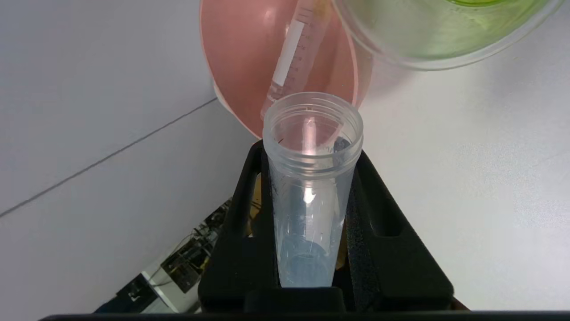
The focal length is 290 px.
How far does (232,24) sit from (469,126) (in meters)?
0.210

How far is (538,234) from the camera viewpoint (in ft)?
0.747

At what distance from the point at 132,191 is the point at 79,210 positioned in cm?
7.1

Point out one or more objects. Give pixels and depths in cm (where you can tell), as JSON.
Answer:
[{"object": "beaker", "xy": [445, 35]}, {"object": "bowl", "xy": [241, 53], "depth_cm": 26.7}]

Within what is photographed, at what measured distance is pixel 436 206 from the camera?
27.7 cm

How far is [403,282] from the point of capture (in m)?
0.065

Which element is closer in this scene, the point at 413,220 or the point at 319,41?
the point at 319,41

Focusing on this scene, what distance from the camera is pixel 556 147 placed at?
19.0 cm

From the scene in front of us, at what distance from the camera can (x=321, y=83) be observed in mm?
260

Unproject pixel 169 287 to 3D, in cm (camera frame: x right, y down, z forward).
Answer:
(-80.3, 92.1, 203.4)

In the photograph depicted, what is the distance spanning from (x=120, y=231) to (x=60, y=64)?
28.7 cm

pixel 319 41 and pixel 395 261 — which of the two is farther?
pixel 319 41

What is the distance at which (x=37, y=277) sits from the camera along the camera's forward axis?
353 millimetres

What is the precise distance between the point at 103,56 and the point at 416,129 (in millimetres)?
284

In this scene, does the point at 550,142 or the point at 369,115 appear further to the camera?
the point at 369,115

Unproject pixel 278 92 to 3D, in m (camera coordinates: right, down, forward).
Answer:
(-0.004, -0.059, 0.257)

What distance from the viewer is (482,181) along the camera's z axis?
0.234 meters

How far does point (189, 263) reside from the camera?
7.058 ft
